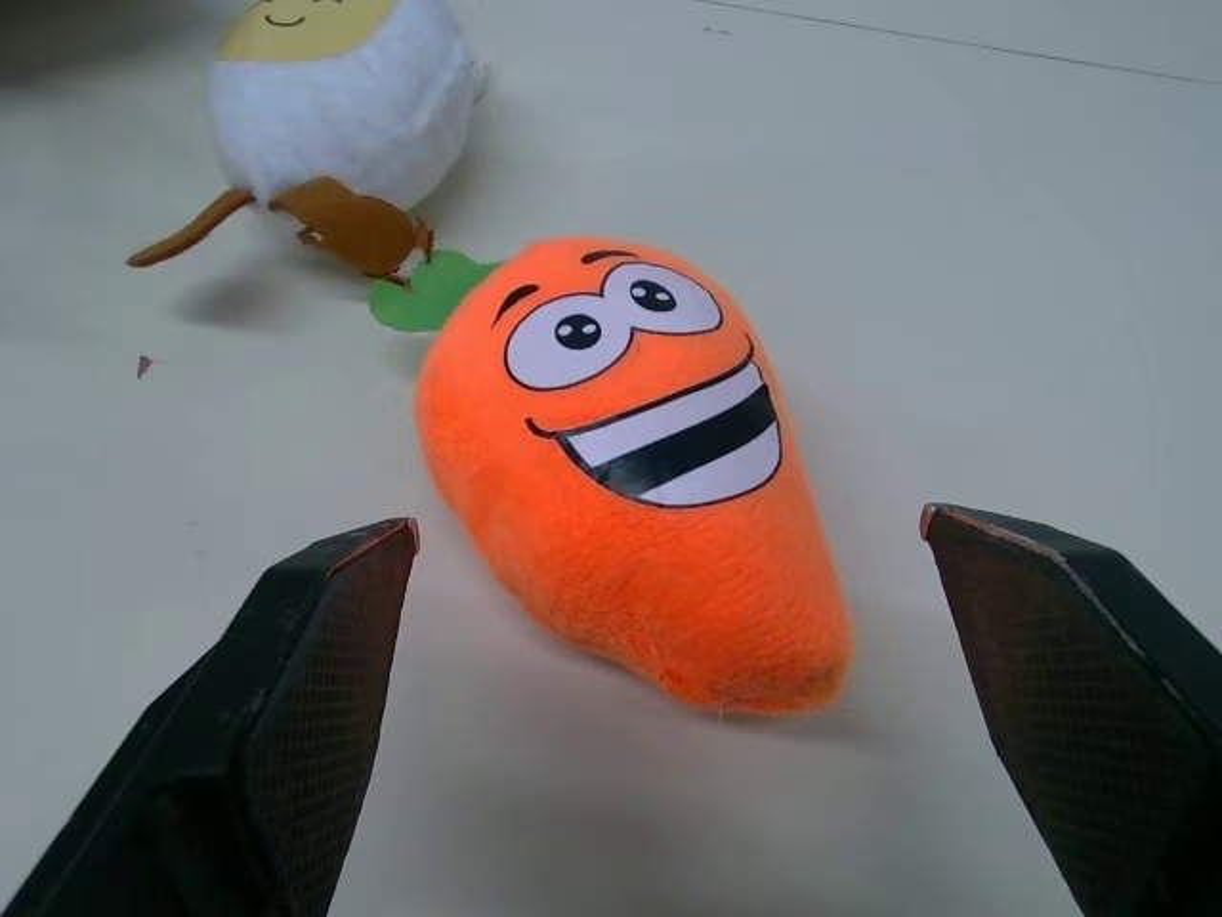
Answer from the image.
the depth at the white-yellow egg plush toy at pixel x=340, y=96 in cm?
17.2 cm
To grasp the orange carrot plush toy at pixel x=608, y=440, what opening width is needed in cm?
5.9 cm
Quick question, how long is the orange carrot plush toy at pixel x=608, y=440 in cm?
9.0 cm
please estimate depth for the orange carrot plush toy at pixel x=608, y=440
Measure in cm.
11.9 cm
